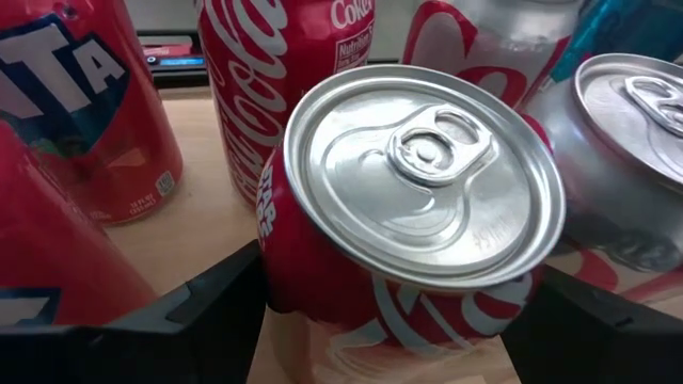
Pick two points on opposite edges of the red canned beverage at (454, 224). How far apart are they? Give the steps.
Real size ≈ 6.0 cm
Edges: (259, 224), (561, 224)
Size in pixels = 561 − 259 = 302 px
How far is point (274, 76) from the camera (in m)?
0.114
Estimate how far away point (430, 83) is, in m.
0.082
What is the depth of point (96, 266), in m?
0.097
